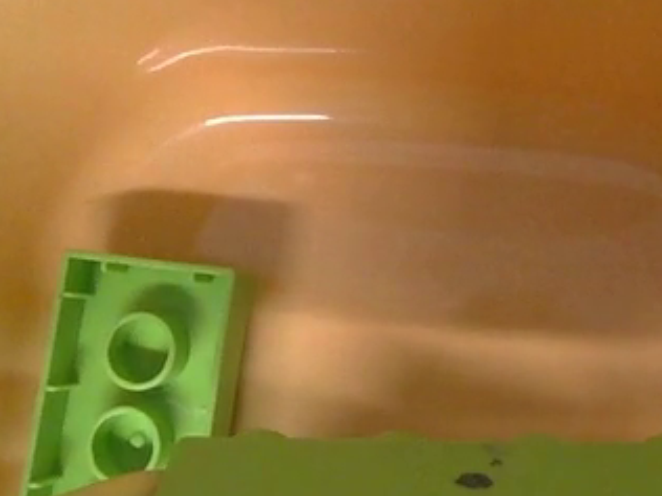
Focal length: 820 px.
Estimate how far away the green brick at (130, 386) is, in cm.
13.7
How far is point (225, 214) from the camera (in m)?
0.151
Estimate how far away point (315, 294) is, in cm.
14.9
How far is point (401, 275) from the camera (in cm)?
14.8
